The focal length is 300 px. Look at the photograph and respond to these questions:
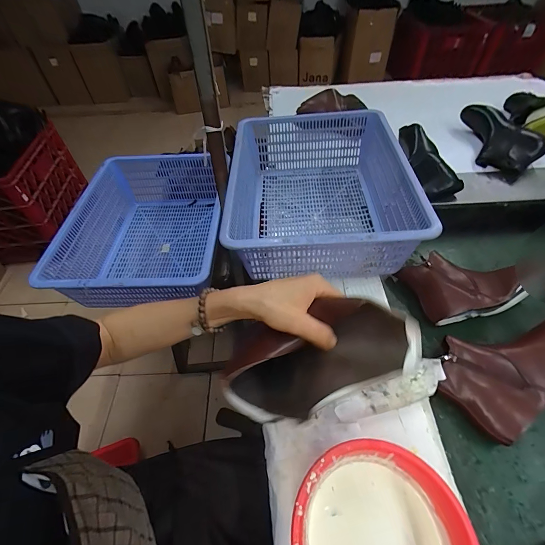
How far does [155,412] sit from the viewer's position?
1224mm

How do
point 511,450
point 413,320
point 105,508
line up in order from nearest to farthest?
point 105,508 → point 413,320 → point 511,450

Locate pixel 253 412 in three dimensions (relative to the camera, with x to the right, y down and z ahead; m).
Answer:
(-0.023, 0.165, 0.349)

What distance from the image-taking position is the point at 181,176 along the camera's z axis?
0.906 meters

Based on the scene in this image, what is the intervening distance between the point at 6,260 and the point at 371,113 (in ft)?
6.582

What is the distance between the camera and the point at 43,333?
294mm

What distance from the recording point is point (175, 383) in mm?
1272

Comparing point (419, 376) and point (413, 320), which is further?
point (419, 376)

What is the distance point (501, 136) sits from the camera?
84.7 centimetres

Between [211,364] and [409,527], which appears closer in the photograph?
[409,527]

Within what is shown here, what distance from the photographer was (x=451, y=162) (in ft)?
2.826

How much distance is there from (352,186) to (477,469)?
0.660 metres

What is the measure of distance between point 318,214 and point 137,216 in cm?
54.6

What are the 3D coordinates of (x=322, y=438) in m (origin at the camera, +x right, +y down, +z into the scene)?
(0.075, 0.249, 0.443)

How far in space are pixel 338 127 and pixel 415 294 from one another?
0.482 meters

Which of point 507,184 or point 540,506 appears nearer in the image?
point 540,506

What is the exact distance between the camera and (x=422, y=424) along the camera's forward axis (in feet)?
1.457

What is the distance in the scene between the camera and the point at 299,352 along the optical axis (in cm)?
37.9

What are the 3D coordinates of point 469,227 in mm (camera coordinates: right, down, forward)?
(752, -172, 1127)

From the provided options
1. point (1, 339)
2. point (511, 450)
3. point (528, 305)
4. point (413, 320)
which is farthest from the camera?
point (528, 305)

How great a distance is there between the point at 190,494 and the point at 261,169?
0.766 metres

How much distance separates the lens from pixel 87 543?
0.621 ft

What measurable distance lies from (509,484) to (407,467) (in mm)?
204
